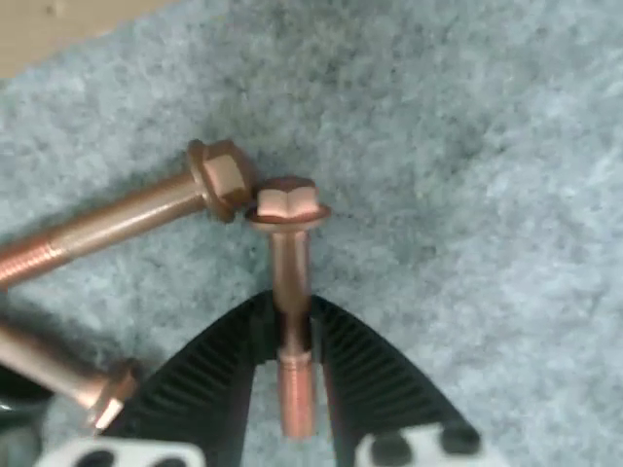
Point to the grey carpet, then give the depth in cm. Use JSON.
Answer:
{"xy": [467, 146], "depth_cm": 11.5}

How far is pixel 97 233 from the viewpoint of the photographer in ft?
0.340

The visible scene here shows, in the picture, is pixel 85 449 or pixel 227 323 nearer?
pixel 85 449

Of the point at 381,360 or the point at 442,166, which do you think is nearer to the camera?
the point at 381,360

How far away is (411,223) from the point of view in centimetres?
11.9

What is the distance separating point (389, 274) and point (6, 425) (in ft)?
0.345

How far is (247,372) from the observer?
0.102 metres

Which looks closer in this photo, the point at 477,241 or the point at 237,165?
the point at 237,165

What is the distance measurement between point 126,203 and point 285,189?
3.8cm

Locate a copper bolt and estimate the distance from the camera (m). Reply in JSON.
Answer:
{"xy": [290, 253], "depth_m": 0.102}

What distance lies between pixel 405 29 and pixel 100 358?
117mm

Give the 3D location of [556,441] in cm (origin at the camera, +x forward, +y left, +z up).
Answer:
(14.2, -7.9, -6.7)

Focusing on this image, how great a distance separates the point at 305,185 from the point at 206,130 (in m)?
0.030

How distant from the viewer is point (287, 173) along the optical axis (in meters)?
0.113

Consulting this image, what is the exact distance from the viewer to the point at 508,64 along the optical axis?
0.111m

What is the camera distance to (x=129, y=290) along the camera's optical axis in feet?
0.385

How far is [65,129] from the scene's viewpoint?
106 mm

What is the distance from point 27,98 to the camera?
104 mm

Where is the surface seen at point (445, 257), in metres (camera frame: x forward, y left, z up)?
(0.122, -0.038, -0.007)
